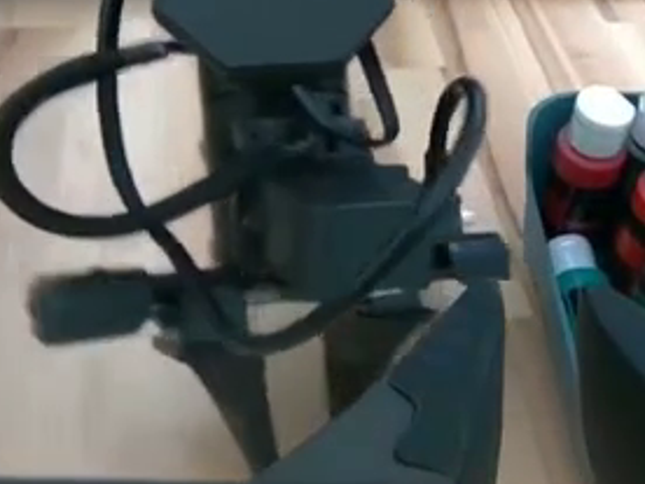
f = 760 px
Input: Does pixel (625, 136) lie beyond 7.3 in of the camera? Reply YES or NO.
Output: YES
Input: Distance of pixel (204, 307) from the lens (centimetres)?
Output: Its depth is about 27.7 cm.
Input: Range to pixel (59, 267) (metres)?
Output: It's roughly 0.397 m from the lens.
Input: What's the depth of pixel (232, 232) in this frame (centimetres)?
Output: It's 27.4 cm away.
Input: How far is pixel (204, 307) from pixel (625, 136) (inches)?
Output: I get 7.9 in.
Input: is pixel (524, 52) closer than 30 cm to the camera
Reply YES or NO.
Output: NO
